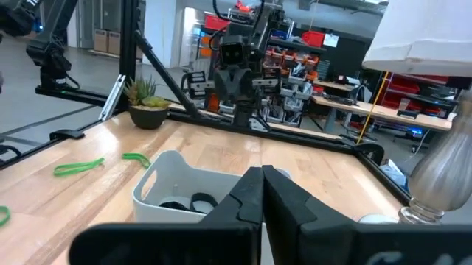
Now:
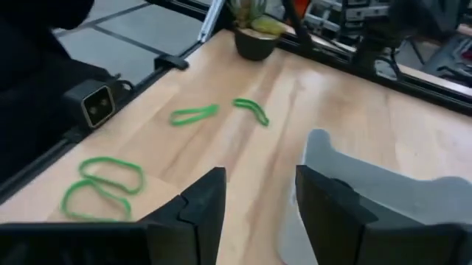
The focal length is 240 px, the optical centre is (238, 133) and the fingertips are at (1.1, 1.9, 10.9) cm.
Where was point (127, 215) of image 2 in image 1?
out of view
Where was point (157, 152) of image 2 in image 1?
[32, 196]
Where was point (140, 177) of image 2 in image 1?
[5, 216]
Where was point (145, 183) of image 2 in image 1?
[10, 219]
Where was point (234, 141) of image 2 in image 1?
[116, 182]
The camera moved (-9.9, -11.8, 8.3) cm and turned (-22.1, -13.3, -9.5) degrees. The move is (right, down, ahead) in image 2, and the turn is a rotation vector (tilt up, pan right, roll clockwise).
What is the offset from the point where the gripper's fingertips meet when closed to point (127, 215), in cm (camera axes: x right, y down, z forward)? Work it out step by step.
In image 1: out of view, so can't triangulate
Estimated depth ≈ 24.4 cm
Right of the camera ≈ -11.4 cm
Down from the camera ≈ 8.5 cm
From the fingertips = (right, down, depth) - fingertips = (-11.4, 8.5, 24.4) - (1.1, 1.9, 10.9) = (-12.5, 6.6, 13.5) cm
Is that point where the fingertips would close? no
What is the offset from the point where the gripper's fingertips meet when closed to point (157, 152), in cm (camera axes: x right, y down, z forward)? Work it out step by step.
In image 1: (32, 196)
Lens distortion: small
Corrected for the turn = (32, 196) rotated by (22.1, 13.3, 9.5) degrees = (115, 74)
Shift in y = 74 - 152 = -78 px
Pixels from centre = 74 - 133 = -59 px
Depth = (focal length × move down - pixels from centre × move ahead) / shift = (240 × (-11.8) - (-59) × 8.3) / (-78) = (-2832 - (-489.7)) / (-78) = -2342.3 / (-78) = 30.0 cm
Right of the camera = (x - centre x) × depth / focal length = (157 - 238) × 30.0 / 240 = -10.1 cm
Down from the camera = (y - centre y) × depth / focal length = (152 - 133) × 30.0 / 240 = 2.4 cm
From the fingertips = (right, down, depth) - fingertips = (-10.1, 2.4, 30.0) - (1.1, 1.9, 10.9) = (-11.2, 0.5, 19.1) cm
Is that point where the fingertips would close? no
